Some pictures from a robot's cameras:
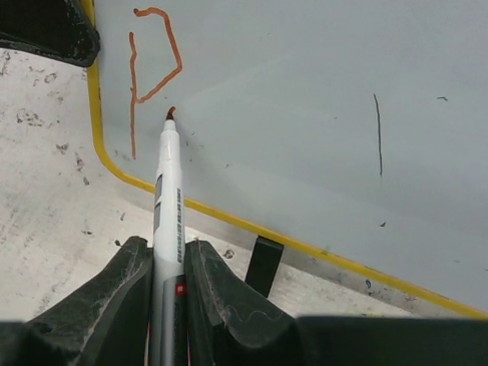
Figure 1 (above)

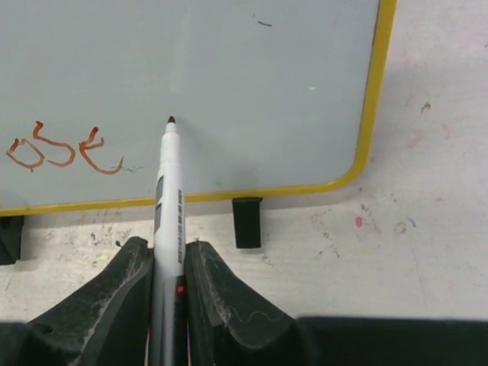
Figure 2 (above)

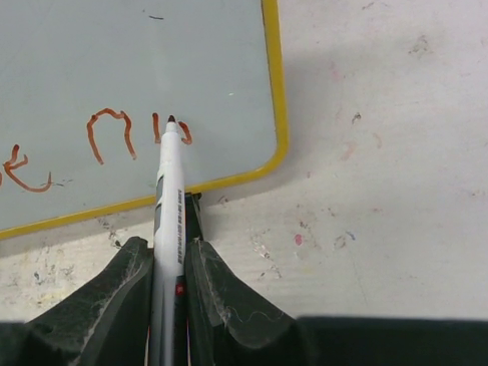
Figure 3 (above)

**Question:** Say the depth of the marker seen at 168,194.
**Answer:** 5.6 inches

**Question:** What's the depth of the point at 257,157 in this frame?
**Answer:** 8.2 inches

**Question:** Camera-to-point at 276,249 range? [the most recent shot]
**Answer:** 9.1 inches

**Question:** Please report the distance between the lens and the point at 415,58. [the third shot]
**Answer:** 10.1 inches

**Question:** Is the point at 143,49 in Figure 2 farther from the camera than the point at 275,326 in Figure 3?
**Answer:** yes

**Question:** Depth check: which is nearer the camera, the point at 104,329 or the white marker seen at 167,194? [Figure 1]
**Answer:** the point at 104,329

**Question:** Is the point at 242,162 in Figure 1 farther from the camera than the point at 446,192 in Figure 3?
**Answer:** no

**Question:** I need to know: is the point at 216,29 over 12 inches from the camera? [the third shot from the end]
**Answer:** no

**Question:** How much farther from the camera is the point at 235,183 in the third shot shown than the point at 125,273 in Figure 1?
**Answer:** 4.7 inches

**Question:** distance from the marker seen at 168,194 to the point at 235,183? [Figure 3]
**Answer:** 3.2 inches

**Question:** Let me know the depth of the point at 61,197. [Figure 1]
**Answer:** 9.8 inches

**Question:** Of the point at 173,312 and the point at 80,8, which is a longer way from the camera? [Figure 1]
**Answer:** the point at 80,8

